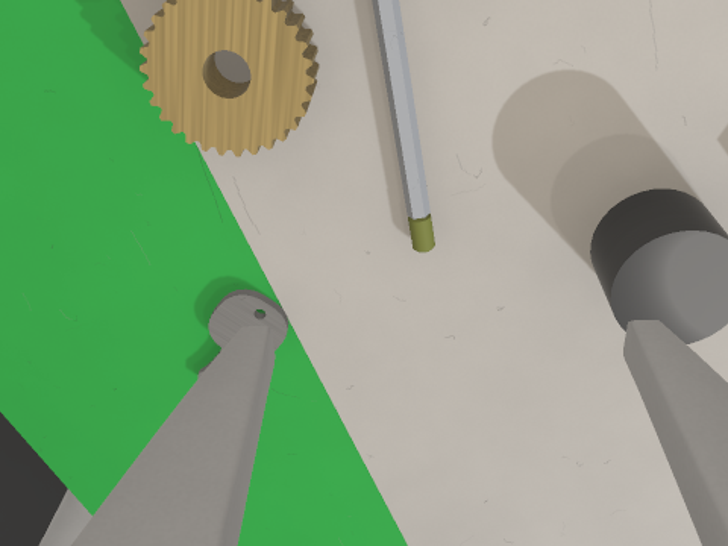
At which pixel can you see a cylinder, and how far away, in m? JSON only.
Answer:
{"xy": [669, 264], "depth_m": 0.210}

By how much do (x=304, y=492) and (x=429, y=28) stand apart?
183mm

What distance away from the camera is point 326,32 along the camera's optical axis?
0.690 feet

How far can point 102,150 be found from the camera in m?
0.231

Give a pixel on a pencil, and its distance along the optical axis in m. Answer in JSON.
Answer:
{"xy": [404, 122], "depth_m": 0.215}

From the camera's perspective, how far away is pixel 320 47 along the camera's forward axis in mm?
212

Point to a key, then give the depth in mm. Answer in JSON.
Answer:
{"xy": [246, 313], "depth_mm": 254}

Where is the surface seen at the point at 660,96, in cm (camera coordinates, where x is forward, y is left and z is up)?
(21.4, -8.4, 5.0)

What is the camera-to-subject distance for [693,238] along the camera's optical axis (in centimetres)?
20.5

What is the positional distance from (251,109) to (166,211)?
53mm

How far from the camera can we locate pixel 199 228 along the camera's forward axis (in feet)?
0.798

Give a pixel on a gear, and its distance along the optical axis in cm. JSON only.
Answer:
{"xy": [219, 97], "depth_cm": 20.6}

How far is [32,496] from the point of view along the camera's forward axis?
656 mm

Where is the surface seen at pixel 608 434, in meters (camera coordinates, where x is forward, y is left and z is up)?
(0.277, -0.089, -0.059)

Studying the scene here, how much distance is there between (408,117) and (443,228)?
40mm

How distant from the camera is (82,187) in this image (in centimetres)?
23.8

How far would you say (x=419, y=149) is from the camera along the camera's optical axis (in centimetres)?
22.1

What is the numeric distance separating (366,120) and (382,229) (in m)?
0.036
